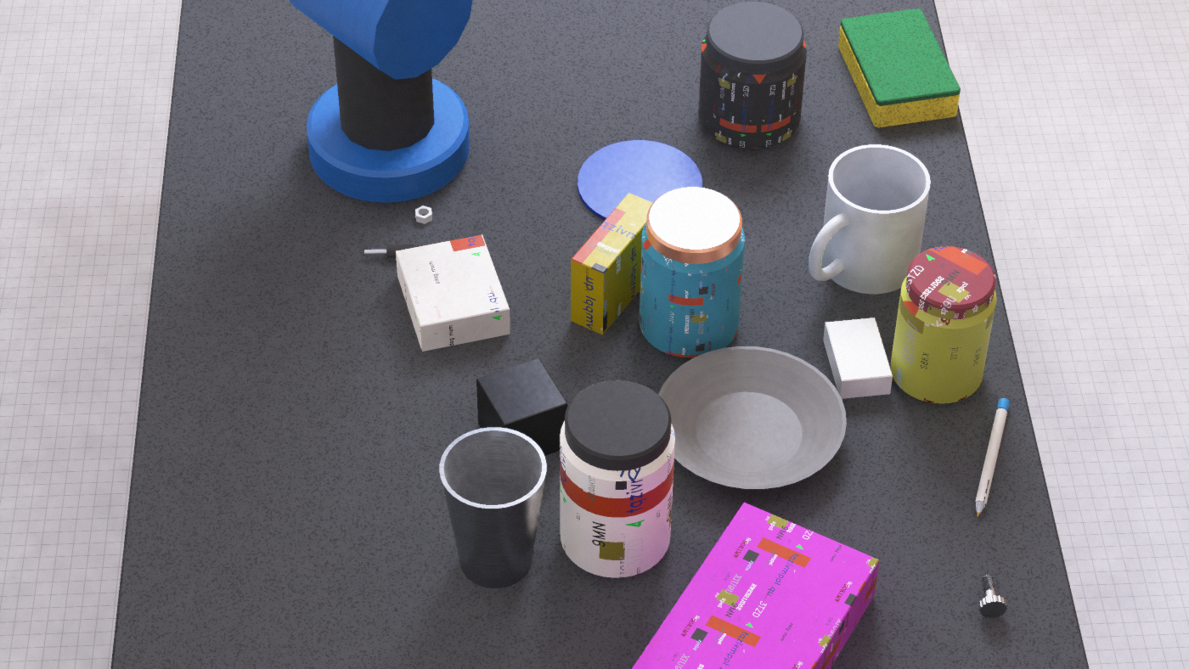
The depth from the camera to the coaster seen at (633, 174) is 1.99 metres.
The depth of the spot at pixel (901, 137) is 2.03 metres.
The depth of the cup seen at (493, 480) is 1.70 metres.
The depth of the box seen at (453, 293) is 1.86 metres.
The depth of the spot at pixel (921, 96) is 2.03 metres.
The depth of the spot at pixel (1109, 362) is 2.71 metres.
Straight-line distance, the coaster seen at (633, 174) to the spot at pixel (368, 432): 0.34 metres.
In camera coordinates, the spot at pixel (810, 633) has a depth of 1.63 metres.
